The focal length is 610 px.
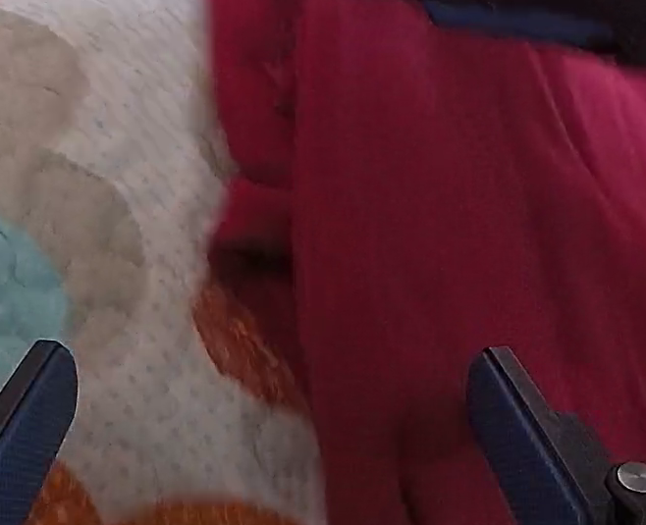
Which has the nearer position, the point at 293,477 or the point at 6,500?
the point at 6,500

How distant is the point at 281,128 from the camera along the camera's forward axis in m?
0.16

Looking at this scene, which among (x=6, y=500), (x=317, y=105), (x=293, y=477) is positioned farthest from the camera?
(x=317, y=105)

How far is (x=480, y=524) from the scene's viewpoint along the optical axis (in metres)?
0.14

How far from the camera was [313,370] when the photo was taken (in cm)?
13.5

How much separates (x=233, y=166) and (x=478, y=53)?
0.09 metres

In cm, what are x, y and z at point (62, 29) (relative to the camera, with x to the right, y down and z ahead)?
(-8.1, -7.2, 16.6)

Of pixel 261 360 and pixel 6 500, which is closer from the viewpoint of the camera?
pixel 6 500

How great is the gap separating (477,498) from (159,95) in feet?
0.47

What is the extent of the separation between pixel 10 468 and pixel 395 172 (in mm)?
116

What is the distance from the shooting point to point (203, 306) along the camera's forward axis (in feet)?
0.48

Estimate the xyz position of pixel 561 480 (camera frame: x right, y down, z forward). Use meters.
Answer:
(0.036, 0.033, 0.082)

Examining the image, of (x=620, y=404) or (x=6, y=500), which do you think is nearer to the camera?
(x=6, y=500)

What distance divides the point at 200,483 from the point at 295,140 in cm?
8.7

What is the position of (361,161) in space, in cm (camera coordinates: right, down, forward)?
(1.0, -2.6, 15.4)

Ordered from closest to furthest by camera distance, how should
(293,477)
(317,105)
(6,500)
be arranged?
1. (6,500)
2. (293,477)
3. (317,105)

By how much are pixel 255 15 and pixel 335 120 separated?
0.169ft

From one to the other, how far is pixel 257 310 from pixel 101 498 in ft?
0.20

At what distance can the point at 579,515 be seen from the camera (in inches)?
2.91

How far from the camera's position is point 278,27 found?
6.89 inches

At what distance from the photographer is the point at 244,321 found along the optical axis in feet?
0.49

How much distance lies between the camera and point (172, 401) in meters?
0.13

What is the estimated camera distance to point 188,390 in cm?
13.4
